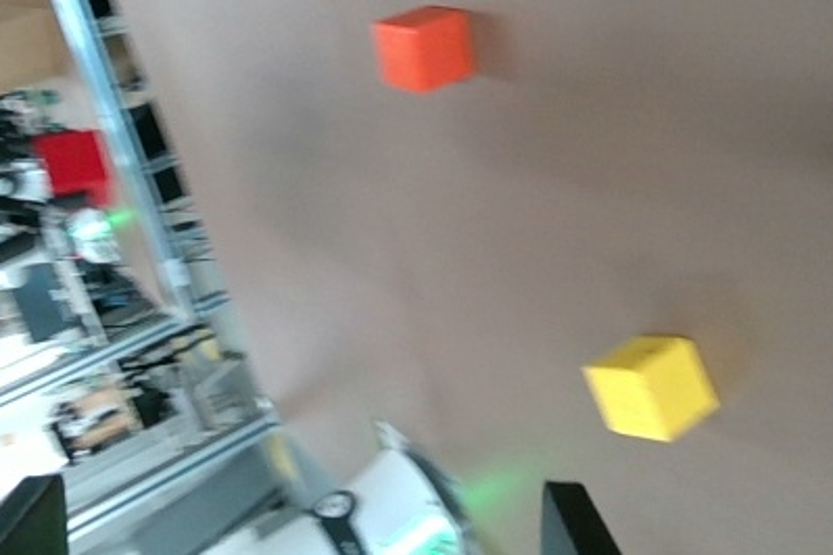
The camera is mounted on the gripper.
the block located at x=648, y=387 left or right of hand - right
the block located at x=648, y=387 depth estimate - 48.6 centimetres
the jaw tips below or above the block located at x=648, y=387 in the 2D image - below
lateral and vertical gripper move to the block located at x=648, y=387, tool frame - 18.5 centimetres to the right, then 8.8 centimetres down
